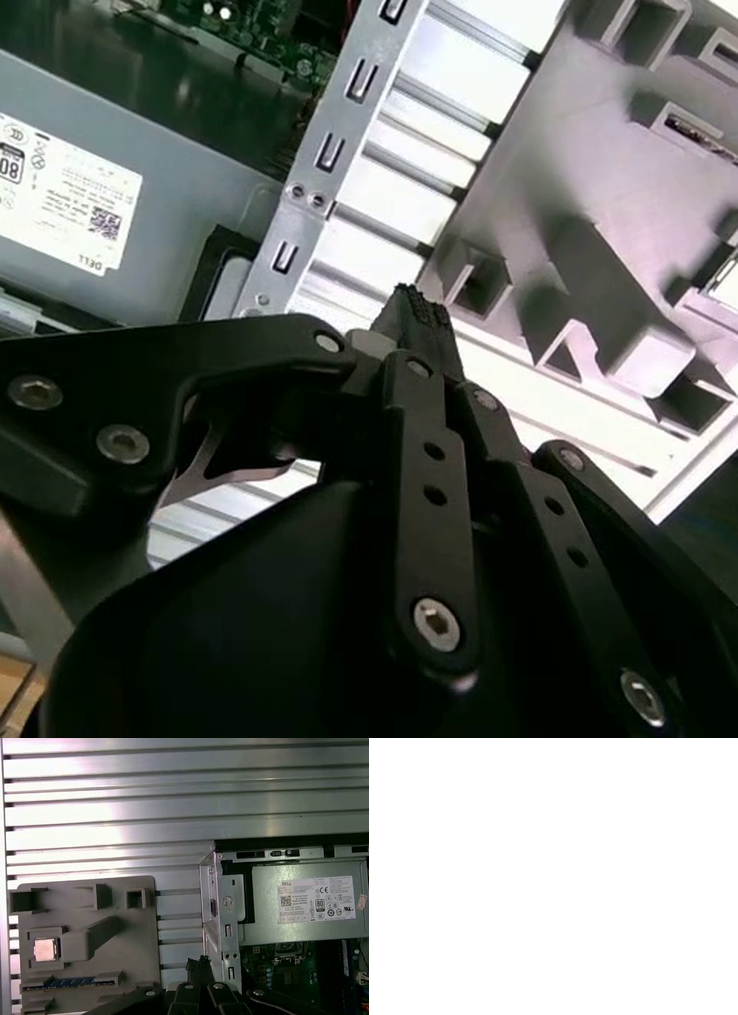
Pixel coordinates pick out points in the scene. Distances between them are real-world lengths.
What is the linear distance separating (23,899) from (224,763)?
15.30 inches

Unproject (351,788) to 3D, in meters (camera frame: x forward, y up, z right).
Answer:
(0.396, 0.152, 0.289)

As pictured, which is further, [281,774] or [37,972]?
[281,774]

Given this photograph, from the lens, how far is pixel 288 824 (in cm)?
39.1

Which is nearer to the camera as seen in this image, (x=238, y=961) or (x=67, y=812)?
(x=238, y=961)

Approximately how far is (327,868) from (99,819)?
33.4 centimetres

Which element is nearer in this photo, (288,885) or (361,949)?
(288,885)

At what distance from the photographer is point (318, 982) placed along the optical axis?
1.192 feet

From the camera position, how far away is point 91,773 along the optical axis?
15.19 inches

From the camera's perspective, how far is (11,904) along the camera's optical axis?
13.01 inches

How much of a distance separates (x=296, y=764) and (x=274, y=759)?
0.039m

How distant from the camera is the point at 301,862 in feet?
0.739

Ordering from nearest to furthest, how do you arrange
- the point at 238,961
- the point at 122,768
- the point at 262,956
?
the point at 238,961 → the point at 262,956 → the point at 122,768

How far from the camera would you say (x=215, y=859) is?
216mm

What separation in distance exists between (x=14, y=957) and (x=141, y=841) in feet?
0.906

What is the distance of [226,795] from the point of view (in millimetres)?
390

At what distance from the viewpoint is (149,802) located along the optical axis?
0.386m

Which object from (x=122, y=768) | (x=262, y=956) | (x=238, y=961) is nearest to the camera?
(x=238, y=961)

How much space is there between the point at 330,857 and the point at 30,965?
429 mm

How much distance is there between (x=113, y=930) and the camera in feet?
1.152

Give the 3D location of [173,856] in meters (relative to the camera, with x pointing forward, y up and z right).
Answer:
(0.384, 0.034, -0.019)

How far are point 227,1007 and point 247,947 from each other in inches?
11.27

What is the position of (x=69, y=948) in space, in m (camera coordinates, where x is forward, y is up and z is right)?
(0.230, -0.071, -0.114)
